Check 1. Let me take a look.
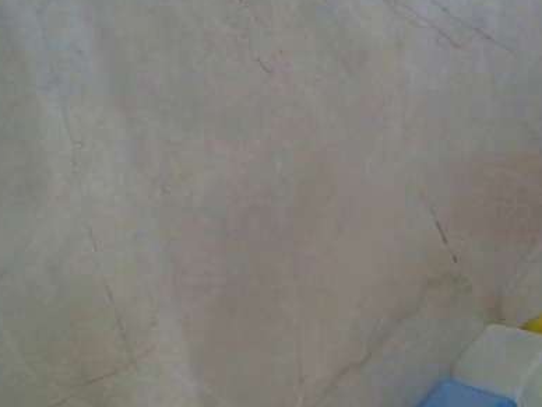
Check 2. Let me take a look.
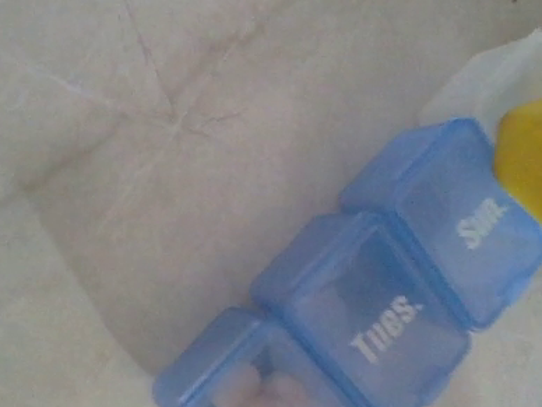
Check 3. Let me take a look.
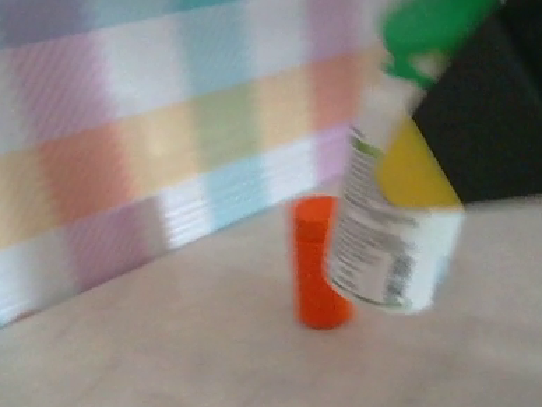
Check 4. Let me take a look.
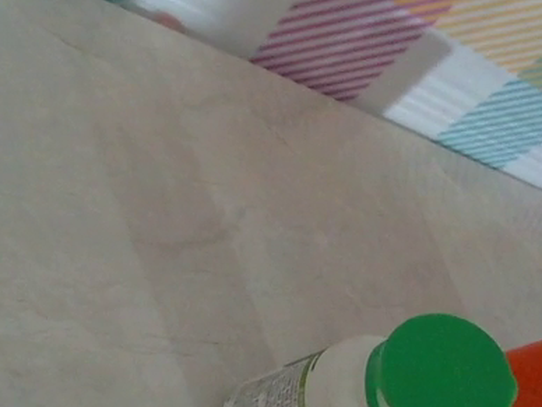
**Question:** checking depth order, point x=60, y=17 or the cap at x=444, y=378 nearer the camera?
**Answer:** cap at x=444, y=378

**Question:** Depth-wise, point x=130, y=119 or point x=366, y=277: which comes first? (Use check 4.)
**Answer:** point x=130, y=119

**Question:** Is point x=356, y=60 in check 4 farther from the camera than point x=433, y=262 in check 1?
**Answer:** yes

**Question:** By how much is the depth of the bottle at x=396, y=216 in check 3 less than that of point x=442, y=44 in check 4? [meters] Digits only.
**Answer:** 0.179

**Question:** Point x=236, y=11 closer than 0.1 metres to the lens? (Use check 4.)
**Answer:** no

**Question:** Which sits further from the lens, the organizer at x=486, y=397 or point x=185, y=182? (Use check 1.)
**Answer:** organizer at x=486, y=397

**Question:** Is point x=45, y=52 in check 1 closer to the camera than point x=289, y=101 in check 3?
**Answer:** yes

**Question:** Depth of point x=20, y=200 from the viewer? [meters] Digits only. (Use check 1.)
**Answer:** 0.083

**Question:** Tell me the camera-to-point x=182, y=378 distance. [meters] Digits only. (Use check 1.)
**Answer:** 0.105

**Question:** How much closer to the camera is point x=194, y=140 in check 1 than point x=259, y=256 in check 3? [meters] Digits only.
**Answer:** 0.512

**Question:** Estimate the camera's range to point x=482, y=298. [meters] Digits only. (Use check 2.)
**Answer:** 0.110

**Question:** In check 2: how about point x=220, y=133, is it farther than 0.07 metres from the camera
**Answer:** yes

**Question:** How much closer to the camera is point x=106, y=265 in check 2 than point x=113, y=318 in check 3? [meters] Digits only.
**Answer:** 0.426

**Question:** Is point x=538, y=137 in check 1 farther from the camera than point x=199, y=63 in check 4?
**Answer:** no

